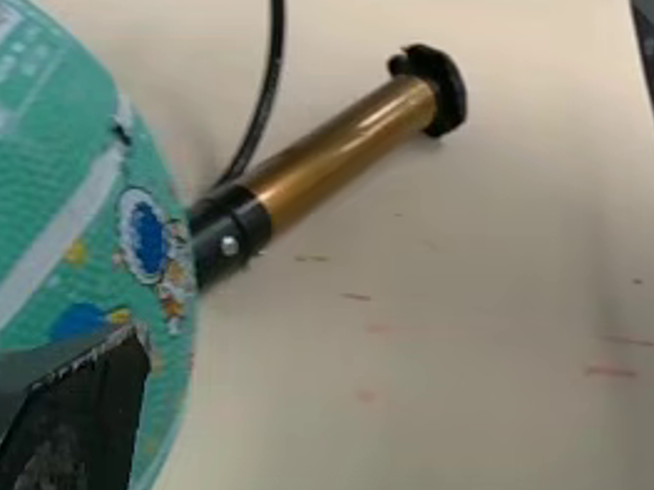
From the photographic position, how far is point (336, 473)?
0.949 ft

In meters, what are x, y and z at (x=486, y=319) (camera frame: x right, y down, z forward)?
(0.059, 0.027, 0.357)

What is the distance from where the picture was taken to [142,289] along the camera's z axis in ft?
0.676

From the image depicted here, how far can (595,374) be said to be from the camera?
13.24 inches

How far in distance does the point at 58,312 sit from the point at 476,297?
211mm

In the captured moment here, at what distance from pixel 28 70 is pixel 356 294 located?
0.184 meters

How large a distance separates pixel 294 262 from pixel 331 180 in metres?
0.043

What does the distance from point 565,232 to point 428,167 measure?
73 mm

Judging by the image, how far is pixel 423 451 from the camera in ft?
0.983

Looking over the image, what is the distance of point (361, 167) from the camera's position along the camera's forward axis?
41.8 centimetres

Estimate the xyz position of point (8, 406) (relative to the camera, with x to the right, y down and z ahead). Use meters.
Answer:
(-0.023, 0.012, 0.074)

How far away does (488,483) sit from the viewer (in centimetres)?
29.0

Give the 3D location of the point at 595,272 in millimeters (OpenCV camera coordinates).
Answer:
(108, 11, 389)

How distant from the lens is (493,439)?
30.6 centimetres

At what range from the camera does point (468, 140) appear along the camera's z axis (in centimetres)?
47.3

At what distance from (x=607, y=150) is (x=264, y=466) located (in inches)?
10.59

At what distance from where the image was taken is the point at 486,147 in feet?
1.541

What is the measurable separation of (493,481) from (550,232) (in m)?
0.149
